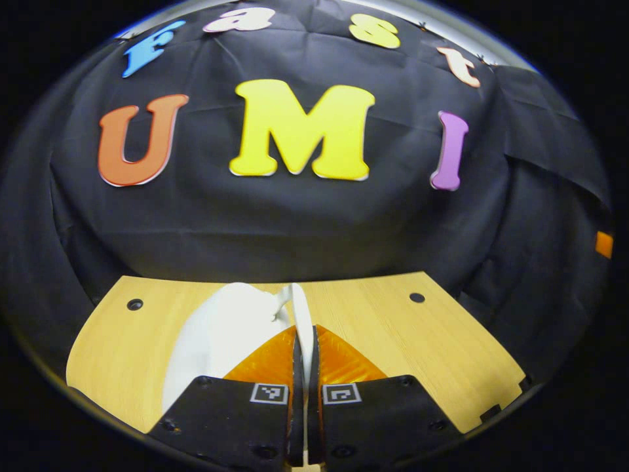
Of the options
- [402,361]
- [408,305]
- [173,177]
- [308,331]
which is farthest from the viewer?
[408,305]

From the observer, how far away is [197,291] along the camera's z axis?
51.2 centimetres

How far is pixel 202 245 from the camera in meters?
0.514

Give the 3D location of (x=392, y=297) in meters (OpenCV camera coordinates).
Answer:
(0.233, 0.206, 0.572)

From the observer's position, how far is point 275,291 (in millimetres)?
567

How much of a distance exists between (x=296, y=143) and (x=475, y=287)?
0.885m

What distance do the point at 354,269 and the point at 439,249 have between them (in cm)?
33.5

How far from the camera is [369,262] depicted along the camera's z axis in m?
0.652

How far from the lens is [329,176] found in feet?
1.649

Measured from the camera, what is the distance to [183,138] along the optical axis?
40.4 cm

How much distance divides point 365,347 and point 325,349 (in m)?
0.377

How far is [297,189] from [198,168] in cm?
26.2

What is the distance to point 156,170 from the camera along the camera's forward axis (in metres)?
0.414

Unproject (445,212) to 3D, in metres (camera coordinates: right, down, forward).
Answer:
(0.457, -0.094, 0.629)

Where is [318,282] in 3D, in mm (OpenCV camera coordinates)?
(11, 161, 621)

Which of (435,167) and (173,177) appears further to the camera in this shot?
(435,167)

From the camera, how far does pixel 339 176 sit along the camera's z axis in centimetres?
50.9

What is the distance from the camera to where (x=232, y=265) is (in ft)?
1.828

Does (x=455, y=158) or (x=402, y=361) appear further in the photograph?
(x=455, y=158)

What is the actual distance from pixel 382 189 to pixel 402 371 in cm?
51.8

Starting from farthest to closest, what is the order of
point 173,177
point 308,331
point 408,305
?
1. point 408,305
2. point 173,177
3. point 308,331

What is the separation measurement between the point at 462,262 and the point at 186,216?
93.6cm

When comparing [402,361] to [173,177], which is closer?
[402,361]
